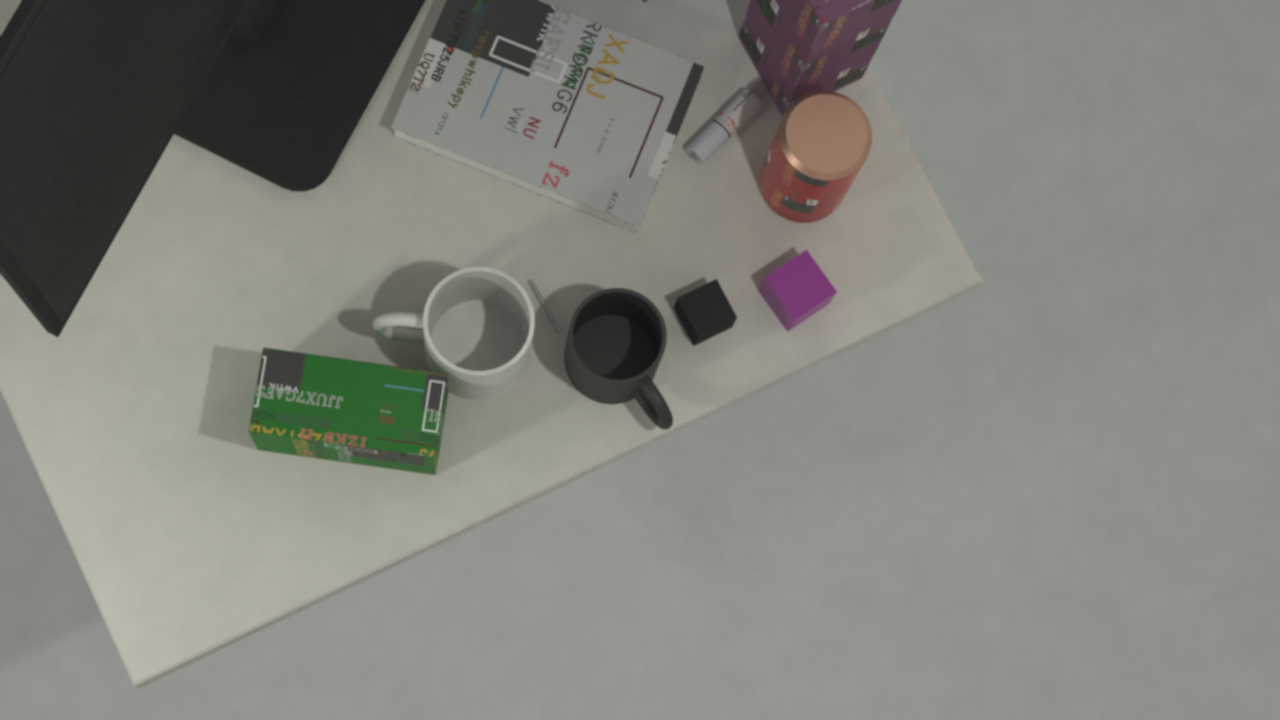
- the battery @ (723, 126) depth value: 1.73 metres
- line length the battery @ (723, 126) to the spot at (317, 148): 0.30 metres
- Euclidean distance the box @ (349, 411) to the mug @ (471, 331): 0.13 metres
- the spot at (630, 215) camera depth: 1.71 metres
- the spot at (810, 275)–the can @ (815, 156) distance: 0.11 metres
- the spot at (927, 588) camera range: 2.45 metres
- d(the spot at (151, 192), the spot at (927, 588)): 1.07 metres
